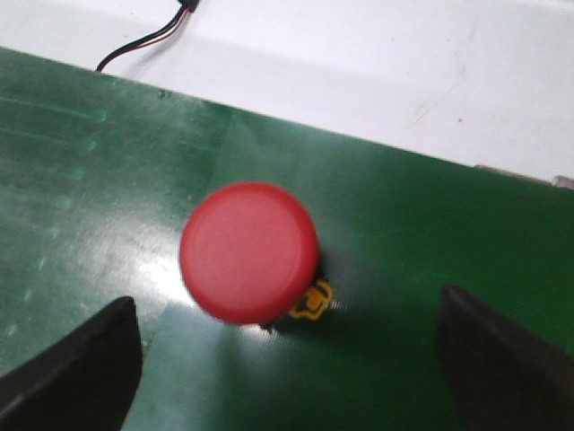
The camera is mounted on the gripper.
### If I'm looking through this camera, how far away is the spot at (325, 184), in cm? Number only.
19.7

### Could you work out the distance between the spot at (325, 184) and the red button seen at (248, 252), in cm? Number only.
9.3

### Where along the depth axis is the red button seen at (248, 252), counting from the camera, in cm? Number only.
11.0

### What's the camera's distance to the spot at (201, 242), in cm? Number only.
11.3

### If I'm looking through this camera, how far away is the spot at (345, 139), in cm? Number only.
20.1

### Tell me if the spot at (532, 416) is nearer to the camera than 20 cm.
Yes.

